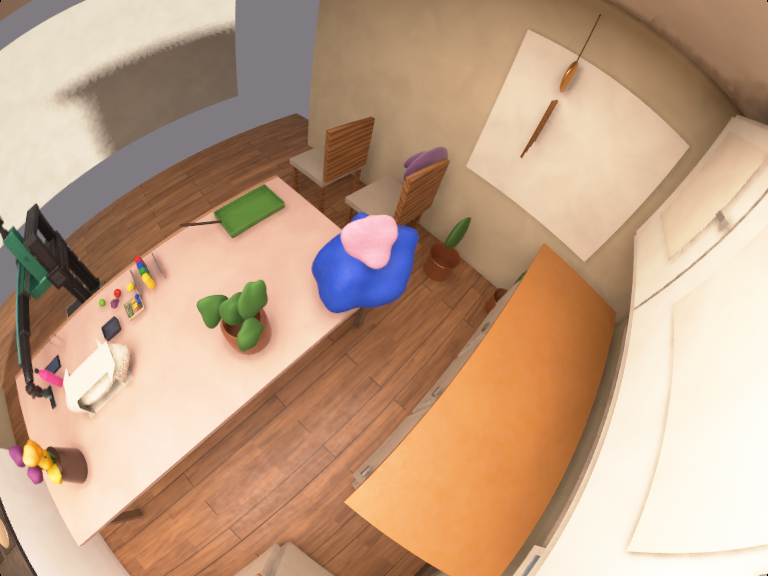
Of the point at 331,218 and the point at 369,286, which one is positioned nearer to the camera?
the point at 369,286

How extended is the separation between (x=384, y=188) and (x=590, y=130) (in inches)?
71.37

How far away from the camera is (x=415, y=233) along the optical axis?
5.013 ft

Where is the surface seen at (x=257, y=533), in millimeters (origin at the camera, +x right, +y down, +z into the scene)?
(-881, 1711, 1357)

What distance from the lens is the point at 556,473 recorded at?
1.146m

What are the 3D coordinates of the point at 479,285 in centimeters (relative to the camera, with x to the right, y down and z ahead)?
(97.8, -2.6, 284.9)

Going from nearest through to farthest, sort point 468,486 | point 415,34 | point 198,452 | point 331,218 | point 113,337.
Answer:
point 468,486 → point 113,337 → point 198,452 → point 415,34 → point 331,218

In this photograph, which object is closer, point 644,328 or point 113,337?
point 644,328

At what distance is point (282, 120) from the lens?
3878 millimetres

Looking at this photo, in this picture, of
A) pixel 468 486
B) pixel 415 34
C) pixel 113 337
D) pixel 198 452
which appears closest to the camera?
pixel 468 486

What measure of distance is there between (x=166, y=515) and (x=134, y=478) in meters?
0.891

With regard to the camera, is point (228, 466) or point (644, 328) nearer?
point (644, 328)

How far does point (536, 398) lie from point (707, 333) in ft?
3.570

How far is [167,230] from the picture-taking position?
2454 mm

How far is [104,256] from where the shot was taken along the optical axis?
211.3 centimetres

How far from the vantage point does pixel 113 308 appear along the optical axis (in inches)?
48.13

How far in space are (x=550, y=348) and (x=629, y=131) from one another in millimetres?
1534

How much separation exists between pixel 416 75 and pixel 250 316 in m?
2.299

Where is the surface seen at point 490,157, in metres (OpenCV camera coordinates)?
(0.864, -1.058, 2.069)

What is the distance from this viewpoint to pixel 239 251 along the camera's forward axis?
163.3 cm

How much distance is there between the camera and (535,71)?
138.0 centimetres

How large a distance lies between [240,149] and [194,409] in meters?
3.502

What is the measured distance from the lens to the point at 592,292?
1.916 meters
